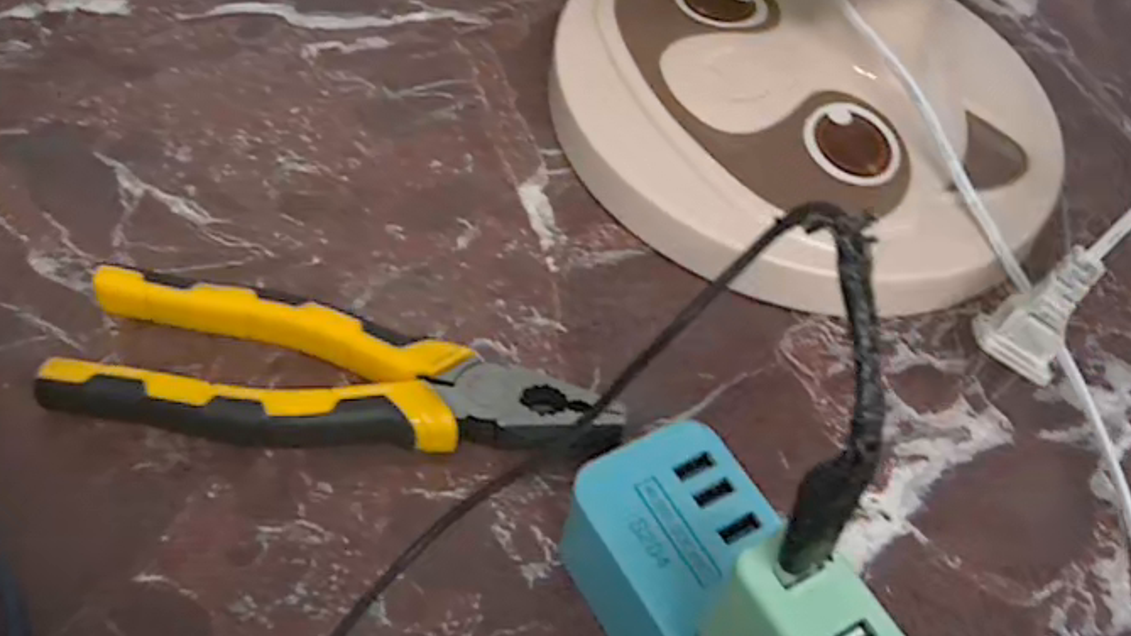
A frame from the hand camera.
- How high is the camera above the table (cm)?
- 29.9 cm.
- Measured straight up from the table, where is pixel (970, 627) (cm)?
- 0.0 cm.
